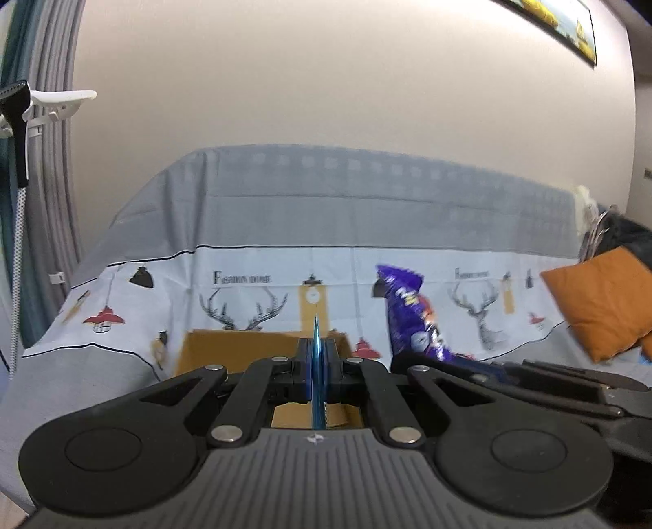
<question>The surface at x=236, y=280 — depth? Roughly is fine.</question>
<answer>In camera coordinates, the surface at x=236, y=280 has a depth of 61 cm.</answer>
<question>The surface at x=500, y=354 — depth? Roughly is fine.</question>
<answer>In camera coordinates, the surface at x=500, y=354 has a depth of 66 cm.</answer>
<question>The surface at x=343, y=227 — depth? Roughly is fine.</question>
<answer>In camera coordinates, the surface at x=343, y=227 has a depth of 69 cm.</answer>
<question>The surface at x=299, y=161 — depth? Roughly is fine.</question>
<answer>In camera coordinates, the surface at x=299, y=161 has a depth of 69 cm.</answer>
